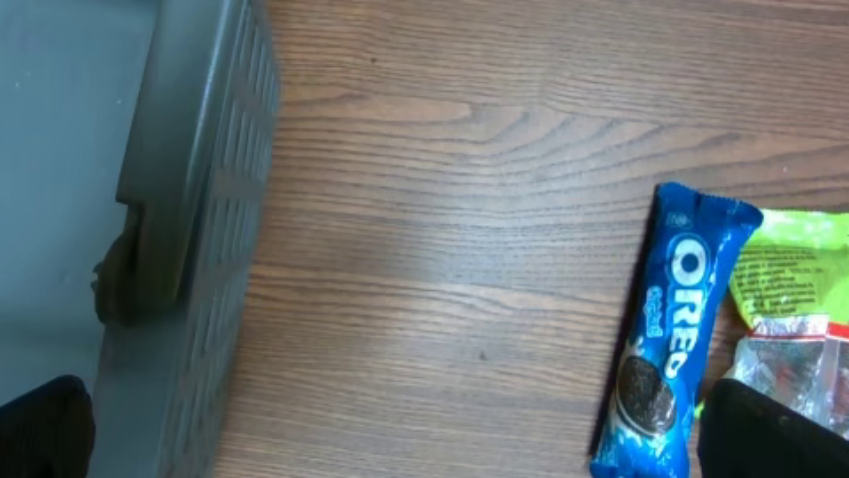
which way to nudge the arm for the basket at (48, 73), left or right
=> left
What is the forward (approach-axis) distance from the jaw tips to the green packet at (833, 269)? Give it in mm. No need to be exact. Digits only.
=> 234
Would lining up on the green packet at (833, 269) mean heading right? Return a boolean.
=> True
How far forward until the jaws are level with the Oreo pack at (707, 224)? Give it in mm. No need to be exact. Digits only.
=> 246
How far left or right of the fingertips is the Oreo pack? Give it in mm. No need to be exact.
=> 200 to the right
